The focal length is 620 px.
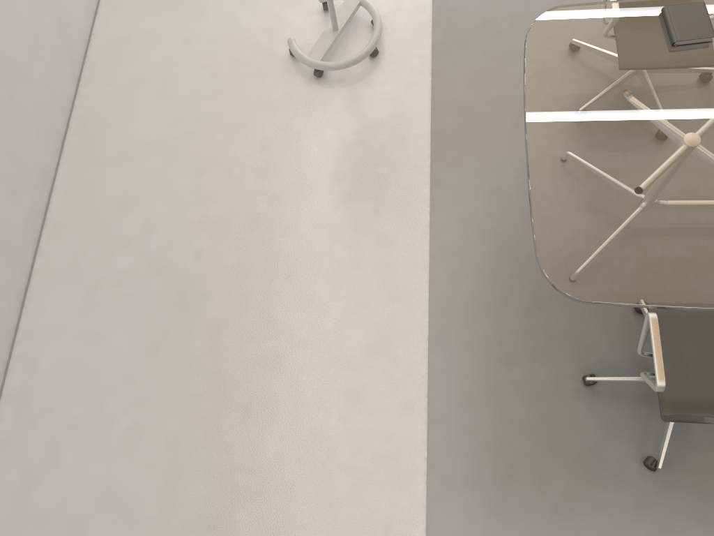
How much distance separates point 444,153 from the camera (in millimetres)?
3251

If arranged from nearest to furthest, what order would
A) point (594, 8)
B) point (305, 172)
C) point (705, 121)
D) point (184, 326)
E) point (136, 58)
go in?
point (705, 121)
point (594, 8)
point (184, 326)
point (305, 172)
point (136, 58)

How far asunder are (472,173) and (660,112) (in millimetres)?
993

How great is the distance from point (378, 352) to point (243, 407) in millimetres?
685

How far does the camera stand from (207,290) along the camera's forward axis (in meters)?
3.13

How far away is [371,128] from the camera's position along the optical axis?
11.0 ft

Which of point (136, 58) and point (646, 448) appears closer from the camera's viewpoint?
point (646, 448)

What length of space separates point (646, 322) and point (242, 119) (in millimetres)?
2333

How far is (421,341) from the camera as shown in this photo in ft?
9.56

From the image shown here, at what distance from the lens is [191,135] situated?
3.47 metres

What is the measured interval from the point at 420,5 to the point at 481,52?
0.50 m

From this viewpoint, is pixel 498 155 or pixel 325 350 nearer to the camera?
pixel 325 350

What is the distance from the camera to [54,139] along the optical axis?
11.4 ft

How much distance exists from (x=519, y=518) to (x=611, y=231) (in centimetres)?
126

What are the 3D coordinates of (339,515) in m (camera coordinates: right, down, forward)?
(-0.08, 1.07, 2.69)

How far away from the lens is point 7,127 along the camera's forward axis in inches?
122

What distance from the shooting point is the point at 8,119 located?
3097 millimetres

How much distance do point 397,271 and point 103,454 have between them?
1.64 meters

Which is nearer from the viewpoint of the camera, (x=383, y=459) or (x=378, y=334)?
(x=383, y=459)

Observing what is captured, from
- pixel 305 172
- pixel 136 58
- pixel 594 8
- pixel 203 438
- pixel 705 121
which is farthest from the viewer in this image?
pixel 136 58

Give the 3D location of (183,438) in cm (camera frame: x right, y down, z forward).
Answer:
(-81, 79, 288)

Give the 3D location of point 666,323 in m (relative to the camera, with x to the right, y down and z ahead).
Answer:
(1.20, 0.21, 2.40)

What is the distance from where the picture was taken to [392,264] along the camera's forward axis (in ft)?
10.1
